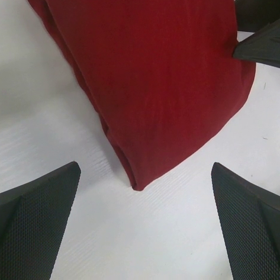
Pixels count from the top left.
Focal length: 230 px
Report fingertip-to-dark red t-shirt near x=153, y=73 range. Round it.

4 inches

